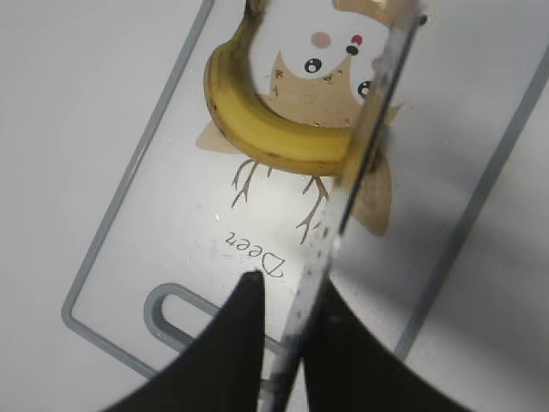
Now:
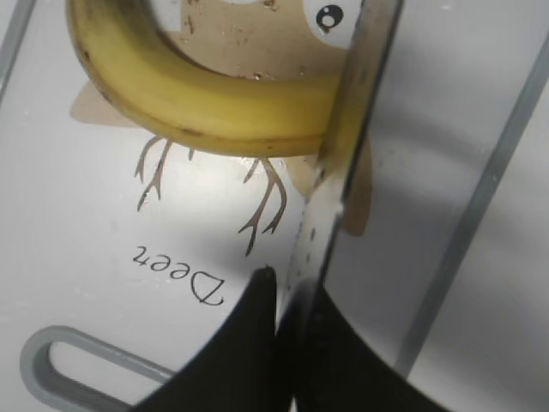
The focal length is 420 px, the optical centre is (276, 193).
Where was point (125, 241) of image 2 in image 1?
[221, 228]
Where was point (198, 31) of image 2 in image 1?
[280, 95]
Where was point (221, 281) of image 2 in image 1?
[282, 260]
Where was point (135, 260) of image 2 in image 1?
[226, 241]
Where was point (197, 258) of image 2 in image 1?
[268, 243]
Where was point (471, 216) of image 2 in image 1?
[464, 227]
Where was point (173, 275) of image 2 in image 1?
[251, 254]
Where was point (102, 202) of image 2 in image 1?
[209, 201]
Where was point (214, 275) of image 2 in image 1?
[278, 256]
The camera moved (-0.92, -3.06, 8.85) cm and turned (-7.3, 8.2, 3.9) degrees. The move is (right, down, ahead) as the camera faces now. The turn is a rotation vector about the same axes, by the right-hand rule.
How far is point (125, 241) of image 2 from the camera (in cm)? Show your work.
Same point in image 1: (221, 228)
Lens distortion: small
Corrected for the turn = (221, 228) rotated by (7.3, -8.2, -3.9) degrees = (159, 180)
Parallax in y = 180 - 241 = -61 px
Pixels from centre = 180 - 193 = -13 px
Depth = (focal length * move down - pixels from centre * move ahead) / parallax = (420 * (-3.06) - (-13) * 8.85) / (-61) = (-1285.2 - (-115.05)) / (-61) = -1170.15 / (-61) = 19.2 cm
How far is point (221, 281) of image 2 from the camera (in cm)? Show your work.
Same point in image 1: (282, 260)
Lens distortion: small
Corrected for the turn = (282, 260) rotated by (7.3, -8.2, -3.9) degrees = (225, 208)
Parallax in y = 208 - 281 = -73 px
Pixels from centre = 208 - 193 = 15 px
Depth = (focal length * move down - pixels from centre * move ahead) / parallax = (420 * (-3.06) - 15 * 8.85) / (-73) = (-1285.2 - 132.75) / (-73) = -1417.95 / (-73) = 19.4 cm
